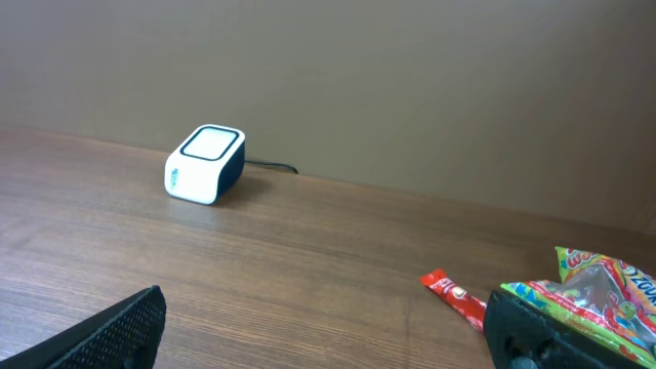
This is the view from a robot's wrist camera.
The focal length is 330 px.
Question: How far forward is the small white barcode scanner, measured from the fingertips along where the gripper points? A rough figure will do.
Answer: 37 cm forward.

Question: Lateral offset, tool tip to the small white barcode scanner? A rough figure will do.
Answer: That's 18 cm to the left.

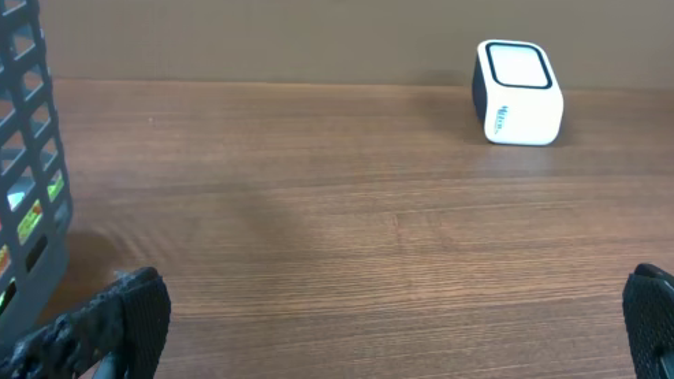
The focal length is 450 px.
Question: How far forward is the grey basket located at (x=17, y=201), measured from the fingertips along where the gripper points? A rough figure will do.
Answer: 13 cm forward.

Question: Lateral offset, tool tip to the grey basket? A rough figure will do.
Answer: That's 21 cm to the left.

